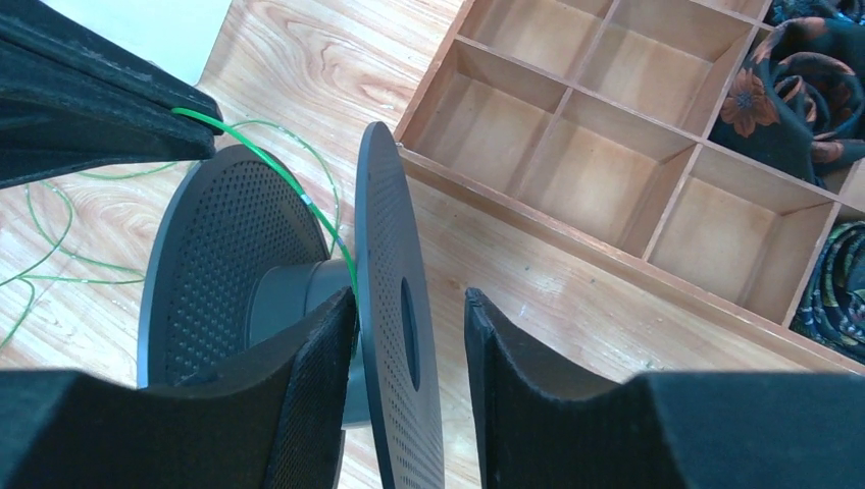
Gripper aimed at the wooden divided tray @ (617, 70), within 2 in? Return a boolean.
False
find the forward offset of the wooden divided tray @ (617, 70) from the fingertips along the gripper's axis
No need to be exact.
Around 0.22 m forward.
